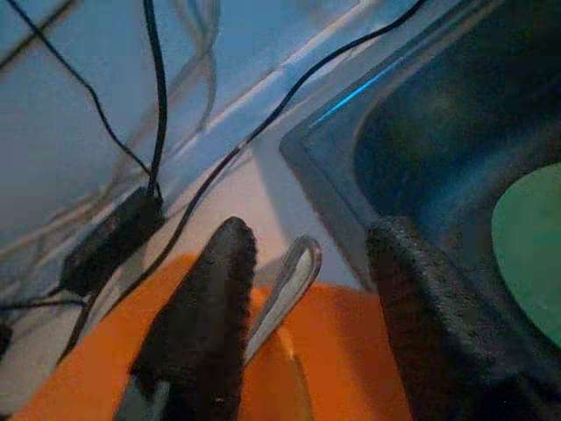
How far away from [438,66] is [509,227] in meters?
0.167

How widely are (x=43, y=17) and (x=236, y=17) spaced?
161 mm

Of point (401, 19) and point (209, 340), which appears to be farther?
point (401, 19)

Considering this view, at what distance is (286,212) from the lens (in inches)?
11.58

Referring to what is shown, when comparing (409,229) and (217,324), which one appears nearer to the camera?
(217,324)

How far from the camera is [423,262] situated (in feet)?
0.244

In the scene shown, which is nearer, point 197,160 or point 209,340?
point 209,340

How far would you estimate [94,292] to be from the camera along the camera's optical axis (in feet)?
1.227

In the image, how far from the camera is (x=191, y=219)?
366 millimetres

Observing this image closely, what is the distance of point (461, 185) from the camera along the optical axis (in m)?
0.377

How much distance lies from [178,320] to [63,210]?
40.9cm

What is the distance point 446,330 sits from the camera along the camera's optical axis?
6.1 centimetres

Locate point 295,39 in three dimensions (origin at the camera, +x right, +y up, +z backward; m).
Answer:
(0.013, 0.184, -0.373)

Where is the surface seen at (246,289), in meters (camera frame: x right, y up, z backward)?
(-0.009, -0.018, -0.083)

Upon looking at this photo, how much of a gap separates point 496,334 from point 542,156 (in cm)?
39.3

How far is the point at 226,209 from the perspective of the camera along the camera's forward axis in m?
0.343

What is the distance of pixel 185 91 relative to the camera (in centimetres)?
37.0

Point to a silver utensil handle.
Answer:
(289,279)
